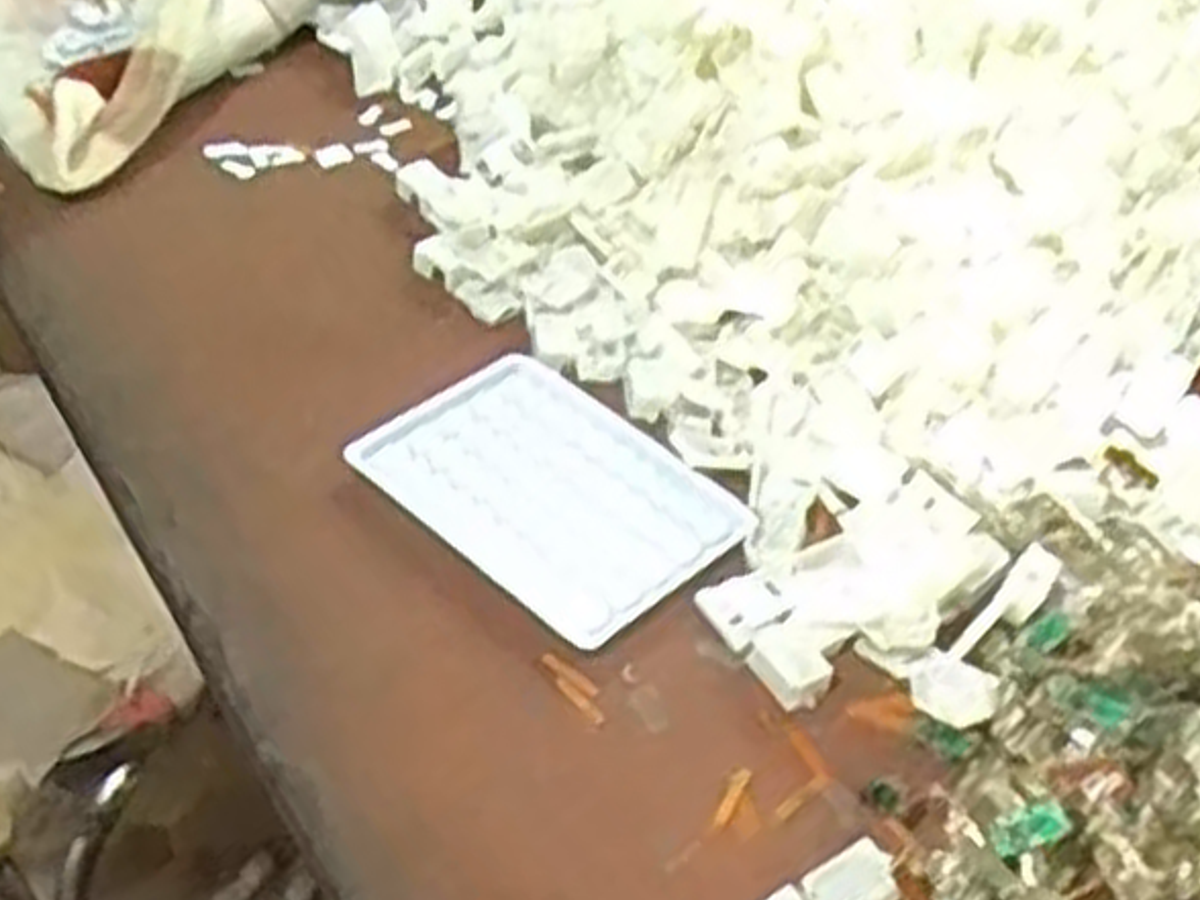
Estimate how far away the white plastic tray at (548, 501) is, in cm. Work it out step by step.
Edge pixels: (344, 450), (752, 530)
Physical span ≈ 15.6 cm
Apparent span = √((752 - 344)² + (530 - 450)²) = 416 px
Focal length ≈ 1510 px
Distance = focal length × physical span / apparent span = 1510 × 15.6 / 416 = 56.6 cm
